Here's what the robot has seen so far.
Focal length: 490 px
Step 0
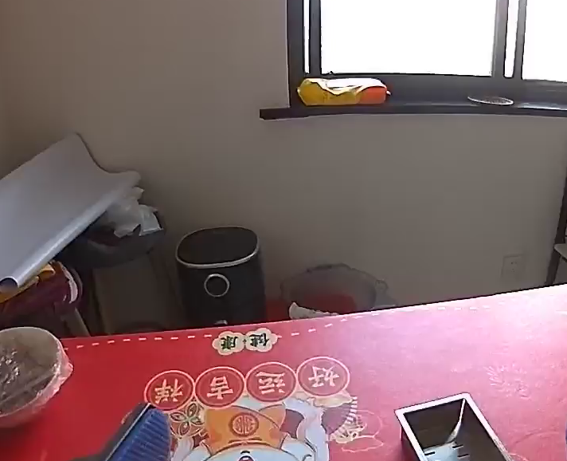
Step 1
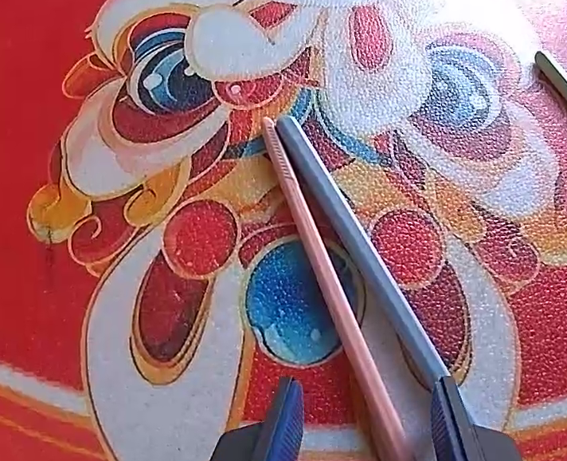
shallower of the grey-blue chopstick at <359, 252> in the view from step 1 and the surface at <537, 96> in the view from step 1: the grey-blue chopstick at <359, 252> in the view from step 1
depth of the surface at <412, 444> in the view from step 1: 12 centimeters
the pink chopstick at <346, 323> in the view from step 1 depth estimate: 14 centimeters
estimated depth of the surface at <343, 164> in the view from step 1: 17 centimeters
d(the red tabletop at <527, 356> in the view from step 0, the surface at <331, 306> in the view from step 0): 82 centimeters
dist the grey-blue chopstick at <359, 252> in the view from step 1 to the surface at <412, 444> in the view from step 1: 6 centimeters
